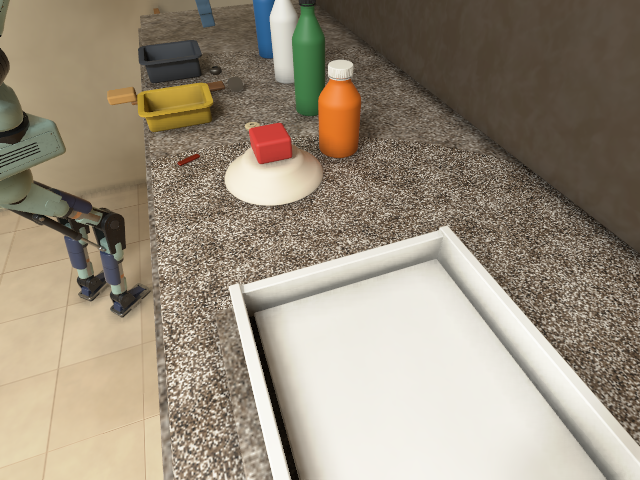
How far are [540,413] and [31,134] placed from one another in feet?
3.996

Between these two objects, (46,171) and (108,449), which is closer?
(108,449)

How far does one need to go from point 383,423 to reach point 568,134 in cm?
51.4

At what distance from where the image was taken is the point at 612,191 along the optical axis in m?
0.535

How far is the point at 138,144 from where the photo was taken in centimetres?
204.5

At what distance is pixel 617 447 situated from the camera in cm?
31.4

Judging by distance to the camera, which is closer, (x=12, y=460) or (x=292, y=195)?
(x=292, y=195)

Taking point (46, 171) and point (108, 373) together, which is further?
point (46, 171)

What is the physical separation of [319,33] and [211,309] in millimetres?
558

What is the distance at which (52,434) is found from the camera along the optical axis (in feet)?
4.086

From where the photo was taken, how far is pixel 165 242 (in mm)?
561

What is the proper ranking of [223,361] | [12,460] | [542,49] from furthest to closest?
1. [12,460]
2. [542,49]
3. [223,361]

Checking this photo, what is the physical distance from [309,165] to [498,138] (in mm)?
368

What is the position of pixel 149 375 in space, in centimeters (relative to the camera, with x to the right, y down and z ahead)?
(-62.8, 49.9, 138.4)

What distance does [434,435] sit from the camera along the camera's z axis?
35.0 centimetres

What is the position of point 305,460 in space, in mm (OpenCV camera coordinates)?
(-13, 198, 336)

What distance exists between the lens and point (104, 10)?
1609 mm

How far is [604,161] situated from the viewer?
0.535 metres

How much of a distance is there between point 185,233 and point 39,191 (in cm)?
80.9

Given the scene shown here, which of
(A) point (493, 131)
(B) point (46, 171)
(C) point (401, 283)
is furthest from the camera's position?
(B) point (46, 171)

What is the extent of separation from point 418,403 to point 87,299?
1.647 metres

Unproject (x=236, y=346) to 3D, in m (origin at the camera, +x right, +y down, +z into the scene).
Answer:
(-0.094, 0.120, 0.424)

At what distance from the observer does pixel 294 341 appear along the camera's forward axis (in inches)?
16.49
